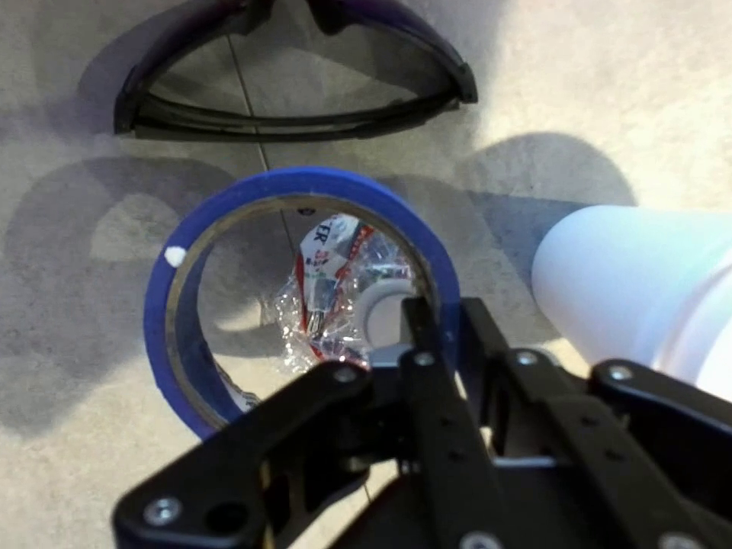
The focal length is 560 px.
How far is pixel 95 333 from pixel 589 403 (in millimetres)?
202

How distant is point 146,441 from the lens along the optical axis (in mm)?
249

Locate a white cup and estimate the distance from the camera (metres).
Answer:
[604,282], 0.190 metres

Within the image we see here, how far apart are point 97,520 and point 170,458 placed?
4.7cm

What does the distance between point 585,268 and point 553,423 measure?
0.391 feet

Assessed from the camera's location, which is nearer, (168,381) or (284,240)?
(168,381)

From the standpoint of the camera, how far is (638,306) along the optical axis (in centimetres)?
16.4

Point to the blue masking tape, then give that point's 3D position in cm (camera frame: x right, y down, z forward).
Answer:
(307, 180), at (-1.7, -2.7, 15.9)

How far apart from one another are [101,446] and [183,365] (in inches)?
4.14

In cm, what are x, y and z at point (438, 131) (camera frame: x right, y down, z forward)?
(3.0, -5.9, 23.1)

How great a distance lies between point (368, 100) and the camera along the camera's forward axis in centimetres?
22.3

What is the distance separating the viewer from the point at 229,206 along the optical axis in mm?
160

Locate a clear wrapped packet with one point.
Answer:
[338, 305]

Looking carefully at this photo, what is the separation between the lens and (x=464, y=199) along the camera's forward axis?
0.240 metres

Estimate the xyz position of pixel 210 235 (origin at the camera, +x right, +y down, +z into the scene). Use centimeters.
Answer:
(-4.6, -1.2, 16.3)

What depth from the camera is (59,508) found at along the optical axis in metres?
0.252

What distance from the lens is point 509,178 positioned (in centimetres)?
24.0

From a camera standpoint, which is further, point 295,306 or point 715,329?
point 295,306

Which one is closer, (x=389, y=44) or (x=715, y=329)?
(x=715, y=329)

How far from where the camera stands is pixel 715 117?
0.246 m
